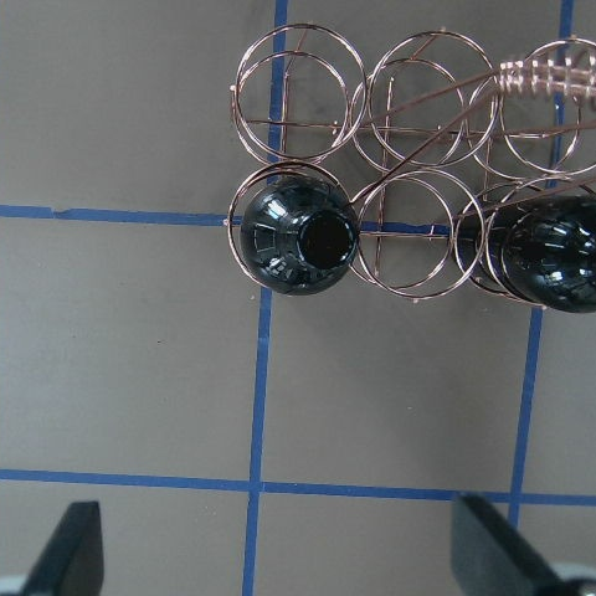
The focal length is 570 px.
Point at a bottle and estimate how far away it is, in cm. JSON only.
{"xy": [299, 226], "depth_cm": 24.8}
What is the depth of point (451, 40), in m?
0.479
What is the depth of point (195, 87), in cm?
48.4
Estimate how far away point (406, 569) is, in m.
0.534
